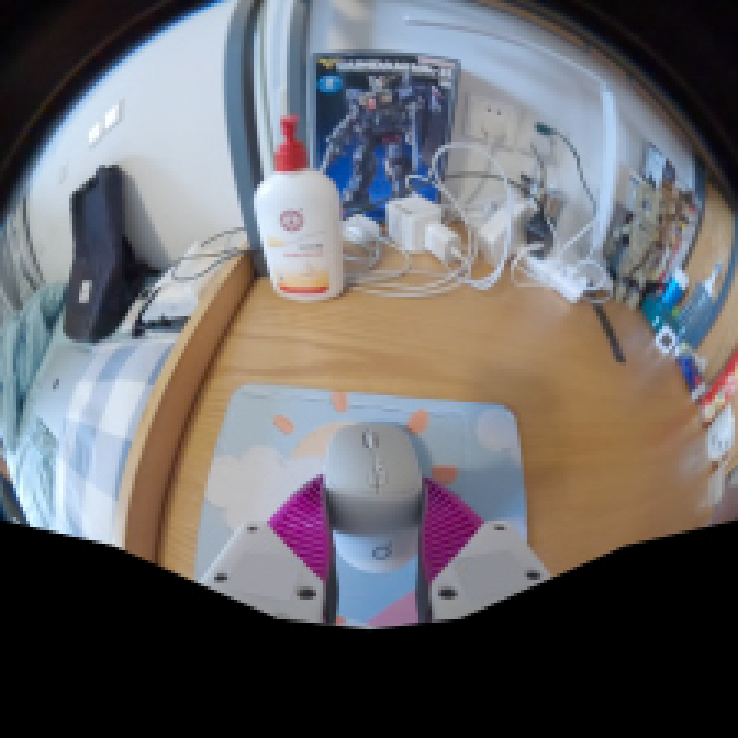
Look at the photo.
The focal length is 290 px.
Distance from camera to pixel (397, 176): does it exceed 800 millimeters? no
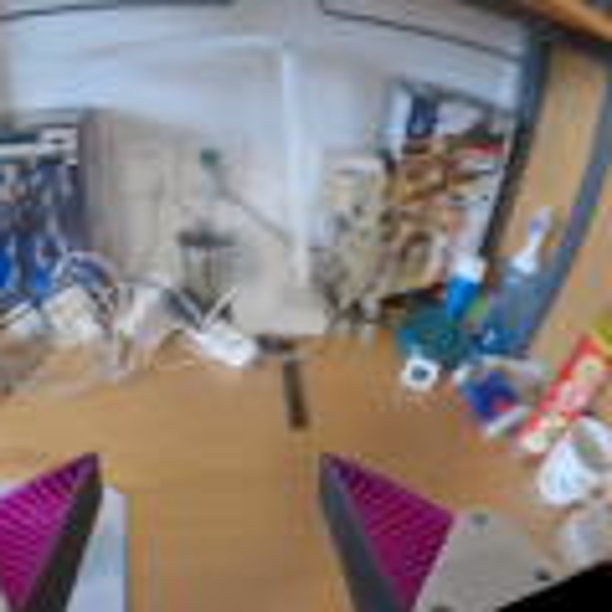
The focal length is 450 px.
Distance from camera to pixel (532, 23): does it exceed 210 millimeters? yes
